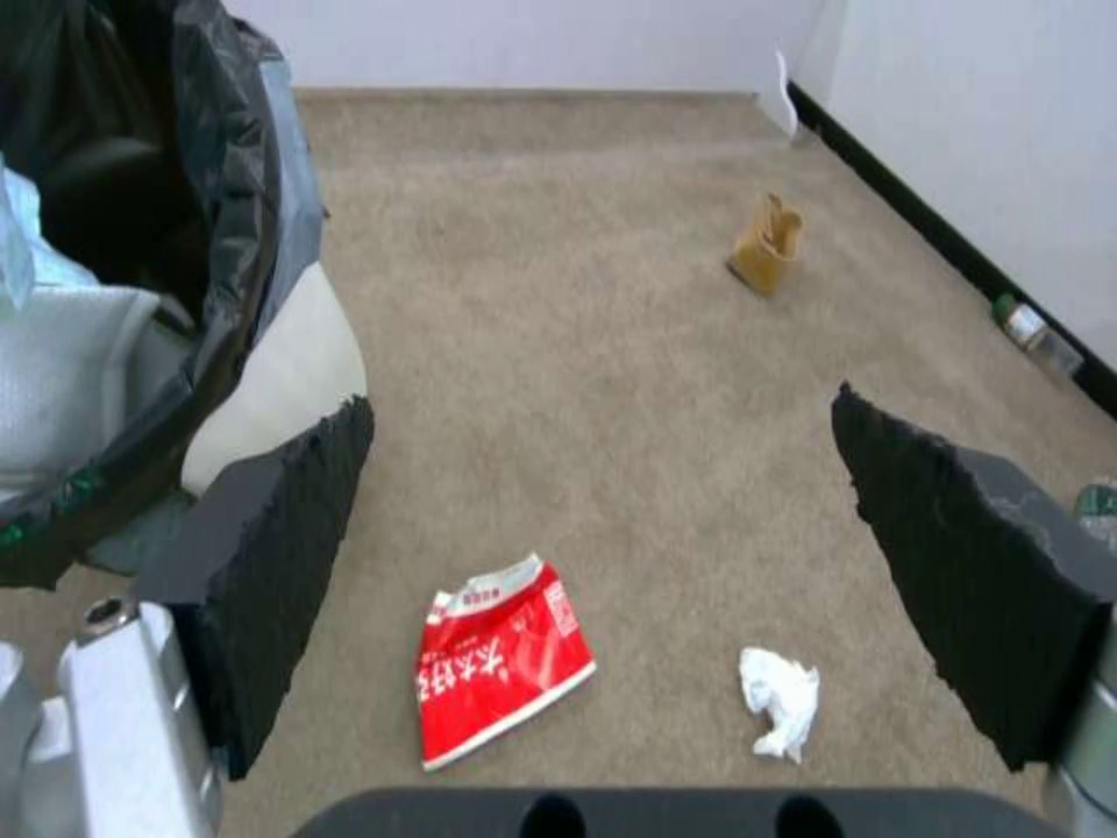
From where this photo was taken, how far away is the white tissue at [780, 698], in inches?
About 21.3 in.
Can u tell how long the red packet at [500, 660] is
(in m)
About 0.153 m.
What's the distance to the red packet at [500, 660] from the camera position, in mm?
About 496 mm.
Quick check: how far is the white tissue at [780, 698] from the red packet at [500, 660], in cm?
About 27.0 cm.
